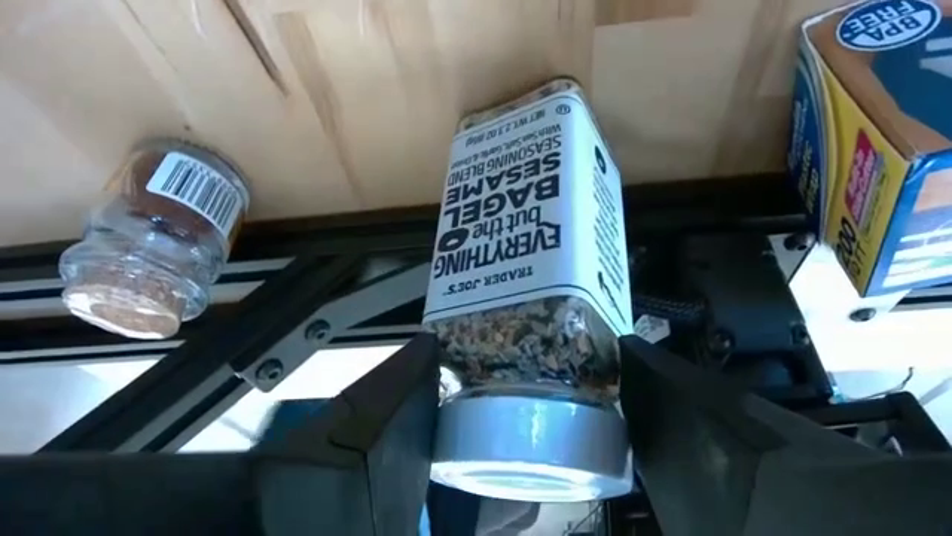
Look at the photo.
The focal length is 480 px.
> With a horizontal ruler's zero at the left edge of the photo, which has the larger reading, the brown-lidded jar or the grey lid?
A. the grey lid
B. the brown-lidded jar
A
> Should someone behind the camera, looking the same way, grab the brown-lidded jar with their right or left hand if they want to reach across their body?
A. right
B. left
A
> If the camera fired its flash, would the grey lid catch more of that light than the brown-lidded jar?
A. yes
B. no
A
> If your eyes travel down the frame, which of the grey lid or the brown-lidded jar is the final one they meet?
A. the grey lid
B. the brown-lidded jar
A
